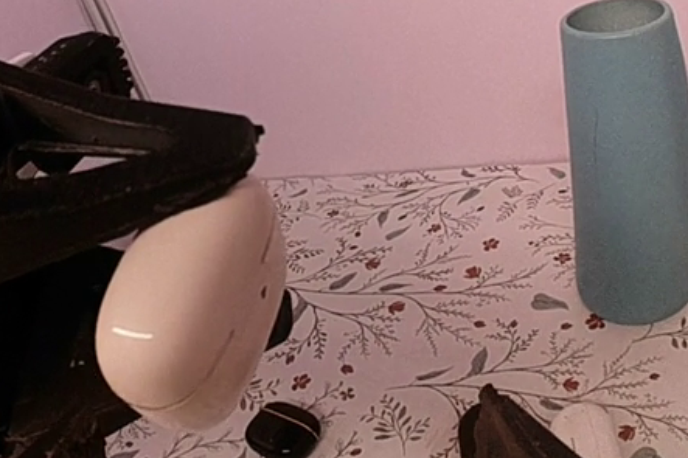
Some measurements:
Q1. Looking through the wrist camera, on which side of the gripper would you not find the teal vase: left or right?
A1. Left

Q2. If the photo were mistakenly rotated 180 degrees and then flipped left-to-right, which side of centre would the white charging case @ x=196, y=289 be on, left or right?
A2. Left

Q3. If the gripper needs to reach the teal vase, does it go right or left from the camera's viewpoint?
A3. Right

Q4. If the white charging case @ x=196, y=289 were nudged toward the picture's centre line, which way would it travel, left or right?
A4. Right

